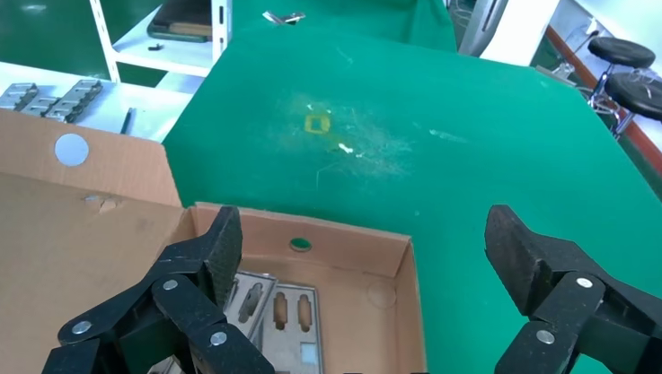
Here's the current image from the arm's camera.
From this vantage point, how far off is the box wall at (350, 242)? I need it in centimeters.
31.7 centimeters
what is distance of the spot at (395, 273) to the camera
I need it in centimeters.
33.2 centimeters
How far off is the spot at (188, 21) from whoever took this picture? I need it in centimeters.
159.4 centimeters
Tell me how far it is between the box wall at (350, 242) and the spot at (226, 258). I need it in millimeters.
188 millimeters
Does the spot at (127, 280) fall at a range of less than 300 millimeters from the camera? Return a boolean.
True
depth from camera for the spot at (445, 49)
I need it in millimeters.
1133 millimeters
